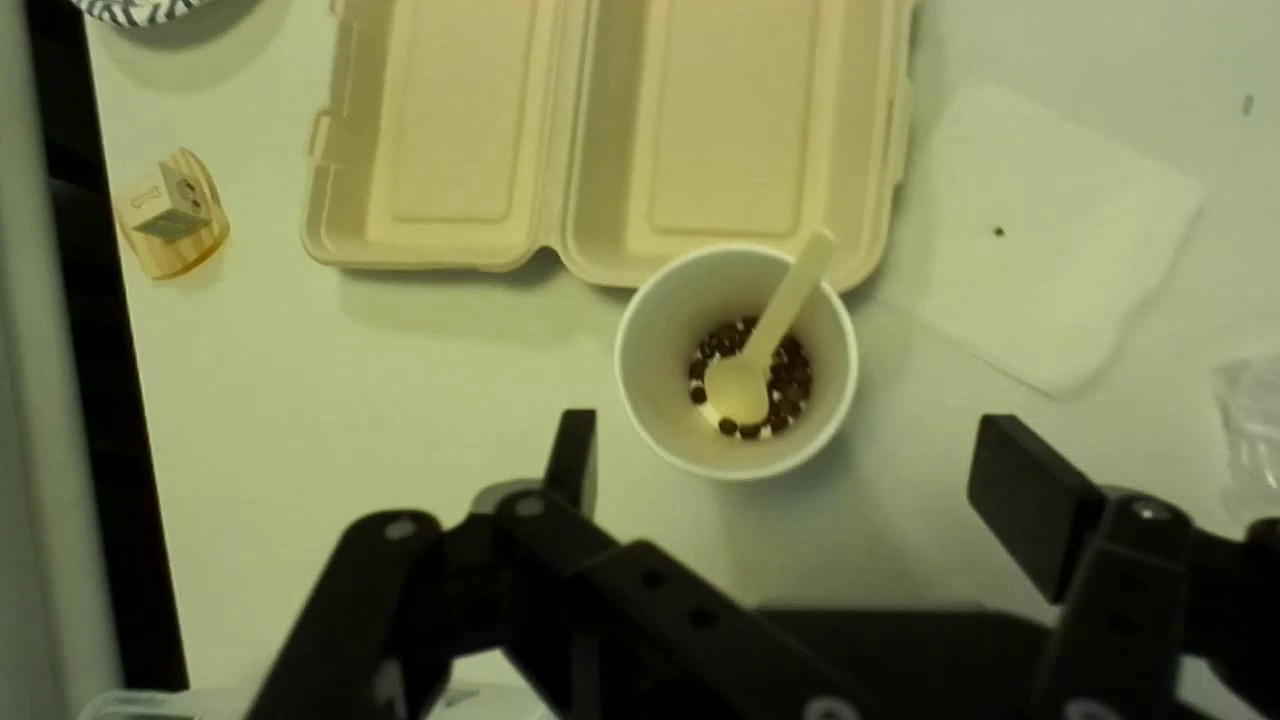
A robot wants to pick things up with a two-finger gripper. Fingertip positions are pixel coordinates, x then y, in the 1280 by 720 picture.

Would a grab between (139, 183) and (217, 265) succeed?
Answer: Yes

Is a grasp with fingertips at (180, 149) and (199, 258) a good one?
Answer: Yes

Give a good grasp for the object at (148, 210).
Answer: [[126, 262], [212, 175]]

